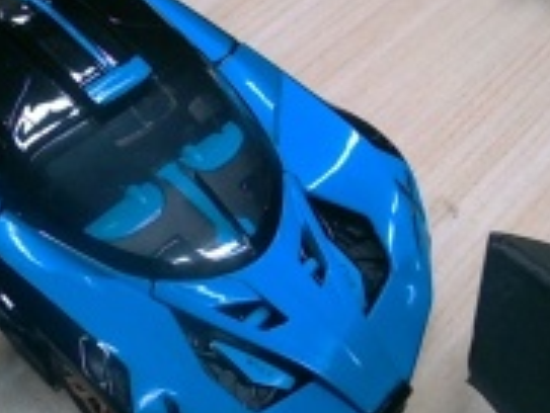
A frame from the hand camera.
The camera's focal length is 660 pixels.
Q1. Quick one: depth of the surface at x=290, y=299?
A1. Somewhere near 100 mm.

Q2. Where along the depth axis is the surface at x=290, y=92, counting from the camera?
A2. It's about 103 mm away.

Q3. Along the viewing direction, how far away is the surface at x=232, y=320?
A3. Roughly 97 mm.

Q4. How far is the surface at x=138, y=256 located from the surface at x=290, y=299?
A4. 26 mm

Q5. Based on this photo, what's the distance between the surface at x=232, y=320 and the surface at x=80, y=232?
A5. 27 mm or so.

